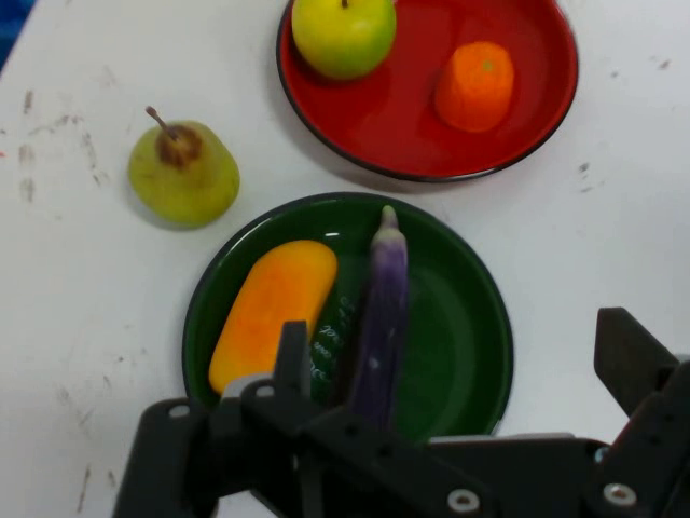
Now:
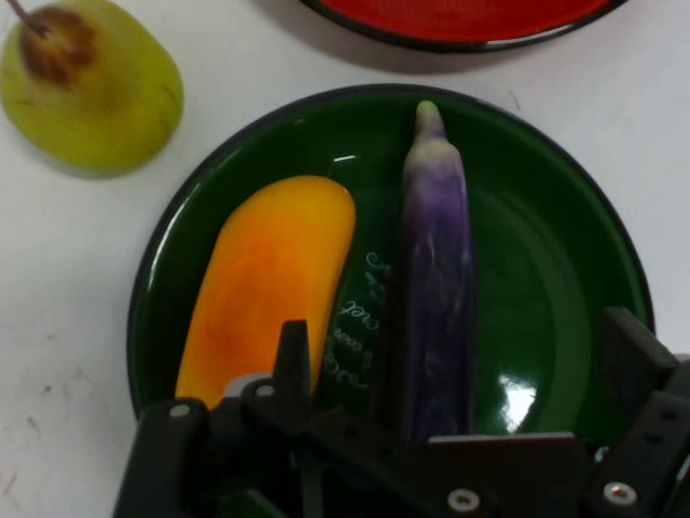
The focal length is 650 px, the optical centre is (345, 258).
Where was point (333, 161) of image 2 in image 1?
[326, 235]
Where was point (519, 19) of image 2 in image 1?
[451, 166]
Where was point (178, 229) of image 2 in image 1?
[227, 262]
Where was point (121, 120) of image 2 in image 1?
[204, 193]
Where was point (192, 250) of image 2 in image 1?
[232, 278]
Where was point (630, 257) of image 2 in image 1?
[502, 313]
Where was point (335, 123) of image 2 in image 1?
[331, 212]
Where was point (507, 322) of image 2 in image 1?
[426, 350]
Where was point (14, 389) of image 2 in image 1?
[99, 356]
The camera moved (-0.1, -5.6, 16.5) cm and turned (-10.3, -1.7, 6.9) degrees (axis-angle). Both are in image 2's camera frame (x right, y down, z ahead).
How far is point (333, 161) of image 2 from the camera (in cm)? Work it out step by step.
In image 1: (326, 235)
Lens distortion: small
Corrected for the turn = (326, 235) rotated by (10.3, 1.7, -6.9) degrees = (335, 118)
Disparity in y = 118 - 161 = -43 px
Pixels from centre = 118 - 258 = -140 px
Depth = (focal length * move down - pixels from centre * move ahead) / disparity = (650 * (-5.6) - (-140) * 16.5) / (-43) = (-3640 - (-2310)) / (-43) = -1330 / (-43) = 30.9 cm
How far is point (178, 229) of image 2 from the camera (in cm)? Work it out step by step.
In image 1: (227, 262)
Lens distortion: small
Corrected for the turn = (227, 262) rotated by (10.3, 1.7, -6.9) degrees = (240, 158)
Disparity in y = 158 - 229 = -71 px
Pixels from centre = 158 - 258 = -100 px
Depth = (focal length * move down - pixels from centre * move ahead) / disparity = (650 * (-5.6) - (-100) * 16.5) / (-71) = (-3640 - (-1650)) / (-71) = -1990 / (-71) = 28.0 cm
